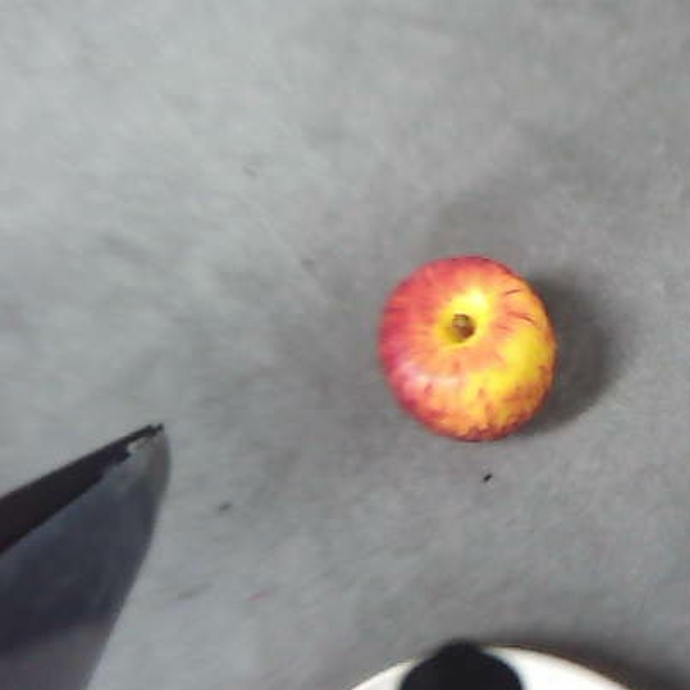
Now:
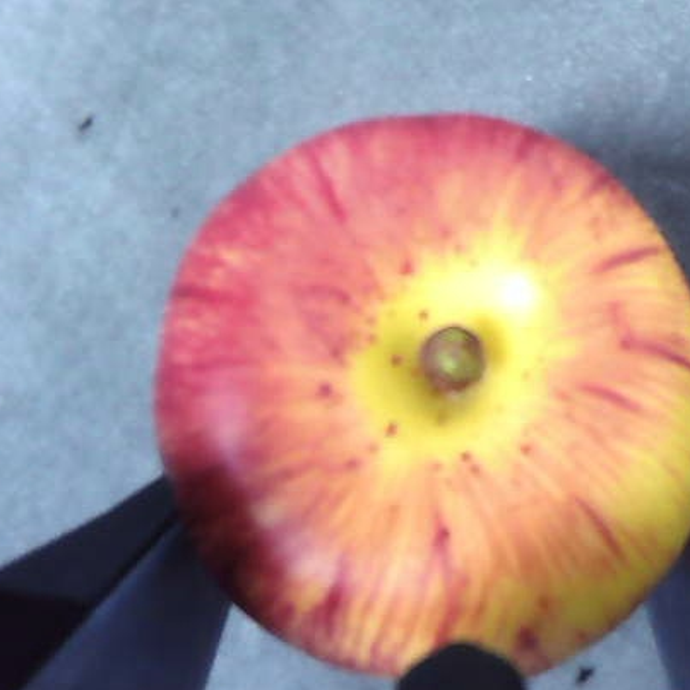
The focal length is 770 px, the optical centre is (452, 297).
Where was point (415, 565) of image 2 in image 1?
[415, 360]
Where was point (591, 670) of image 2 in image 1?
[491, 475]
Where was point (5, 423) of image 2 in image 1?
[258, 380]
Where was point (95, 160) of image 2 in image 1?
[309, 278]
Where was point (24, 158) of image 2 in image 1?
[280, 276]
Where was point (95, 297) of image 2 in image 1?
[302, 330]
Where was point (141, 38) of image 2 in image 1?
[333, 233]
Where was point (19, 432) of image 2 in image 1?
[263, 383]
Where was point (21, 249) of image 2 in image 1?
[274, 311]
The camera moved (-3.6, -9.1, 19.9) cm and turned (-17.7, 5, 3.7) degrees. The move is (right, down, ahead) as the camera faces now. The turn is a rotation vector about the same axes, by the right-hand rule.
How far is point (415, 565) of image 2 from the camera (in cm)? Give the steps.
In image 1: (415, 360)
Lens distortion: small
Corrected for the turn = (415, 360) rotated by (17.7, -5, -3.7) degrees = (341, 123)
Parallax in y = 123 - 565 = -442 px
Pixels from centre = 123 - 297 = -174 px
Depth = (focal length × move down - pixels from centre × move ahead) / parallax = (770 × (-9.1) - (-174) × 19.9) / (-442) = (-7007 - (-3462.6)) / (-442) = -3544.4 / (-442) = 8.0 cm
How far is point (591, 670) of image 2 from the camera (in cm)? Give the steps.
In image 1: (491, 475)
Lens distortion: small
Corrected for the turn = (491, 475) rotated by (17.7, -5, -3.7) degrees = (427, 233)
Parallax in y = 233 - 670 = -437 px
Pixels from centre = 233 - 297 = -64 px
Depth = (focal length × move down - pixels from centre × move ahead) / parallax = (770 × (-9.1) - (-64) × 19.9) / (-437) = (-7007 - (-1273.6)) / (-437) = -5733.4 / (-437) = 13.1 cm
